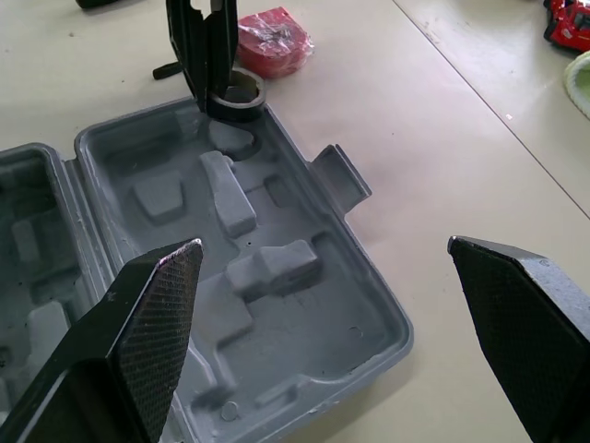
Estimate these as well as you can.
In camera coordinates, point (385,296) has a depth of 19 cm.
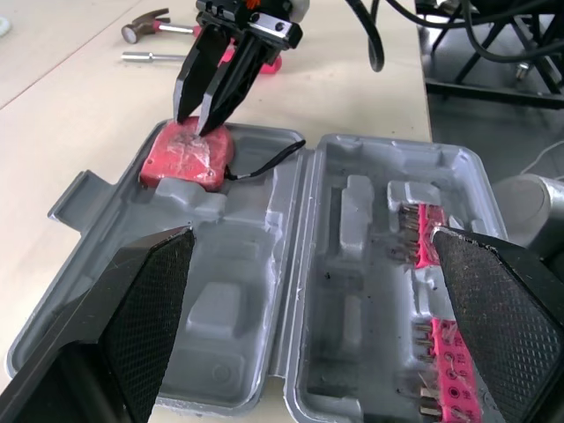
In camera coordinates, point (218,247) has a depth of 22 cm.
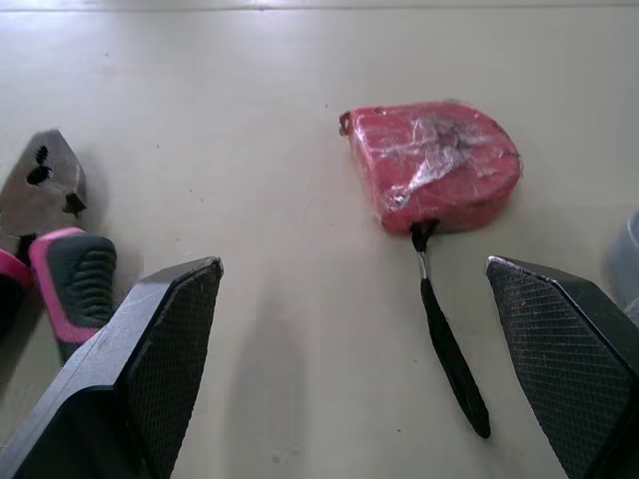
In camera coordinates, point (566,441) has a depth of 7 cm.
